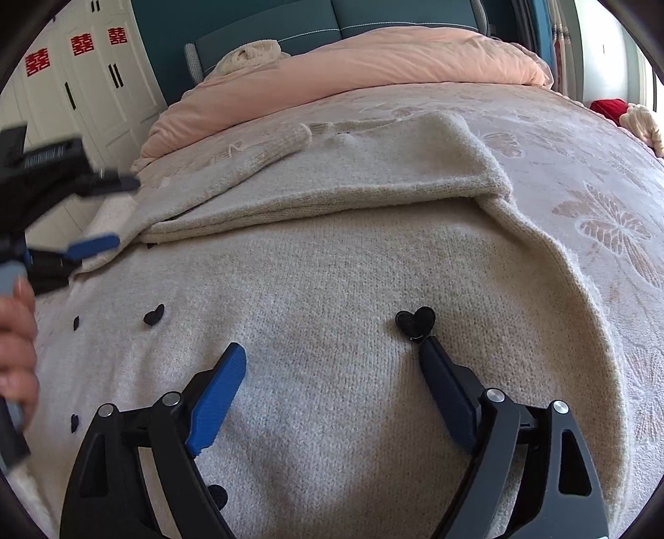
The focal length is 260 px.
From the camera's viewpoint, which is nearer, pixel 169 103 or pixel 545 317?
pixel 545 317

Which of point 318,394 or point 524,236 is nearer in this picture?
point 318,394

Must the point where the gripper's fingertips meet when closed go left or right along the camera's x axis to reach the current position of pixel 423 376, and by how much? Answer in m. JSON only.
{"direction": "right", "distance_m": 0.034}

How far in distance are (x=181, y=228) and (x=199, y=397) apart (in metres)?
0.19

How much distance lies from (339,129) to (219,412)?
34.5 centimetres

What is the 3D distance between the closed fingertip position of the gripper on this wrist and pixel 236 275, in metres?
0.08

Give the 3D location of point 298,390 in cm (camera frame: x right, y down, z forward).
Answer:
(-1.5, 4.6, 9.8)

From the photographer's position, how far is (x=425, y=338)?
10.0 centimetres

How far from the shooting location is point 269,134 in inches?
16.79

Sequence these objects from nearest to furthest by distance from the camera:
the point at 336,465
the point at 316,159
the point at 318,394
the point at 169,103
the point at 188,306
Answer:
the point at 336,465 → the point at 318,394 → the point at 188,306 → the point at 316,159 → the point at 169,103

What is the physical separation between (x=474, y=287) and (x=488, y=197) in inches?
2.83

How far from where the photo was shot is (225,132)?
60.6cm

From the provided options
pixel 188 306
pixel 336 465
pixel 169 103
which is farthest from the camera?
pixel 169 103

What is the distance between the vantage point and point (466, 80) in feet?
2.09

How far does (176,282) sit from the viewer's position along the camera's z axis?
6.61 inches

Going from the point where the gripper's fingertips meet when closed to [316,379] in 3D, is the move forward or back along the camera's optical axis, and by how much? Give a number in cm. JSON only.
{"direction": "back", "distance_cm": 3.0}

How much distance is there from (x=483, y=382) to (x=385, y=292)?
6.2 centimetres

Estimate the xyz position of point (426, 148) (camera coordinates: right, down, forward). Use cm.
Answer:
(8.1, -11.5, 19.5)

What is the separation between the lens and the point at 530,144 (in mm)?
232

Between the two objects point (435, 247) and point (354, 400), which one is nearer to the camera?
point (354, 400)

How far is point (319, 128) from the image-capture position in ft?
1.05

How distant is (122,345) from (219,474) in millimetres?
130

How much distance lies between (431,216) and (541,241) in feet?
0.23

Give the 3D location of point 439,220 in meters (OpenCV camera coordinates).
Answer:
(0.065, -0.036, 0.146)

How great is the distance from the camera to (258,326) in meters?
0.12

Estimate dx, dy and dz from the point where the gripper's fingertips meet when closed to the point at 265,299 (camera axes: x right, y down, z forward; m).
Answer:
(-0.038, -0.026, 0.007)

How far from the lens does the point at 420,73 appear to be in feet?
2.02
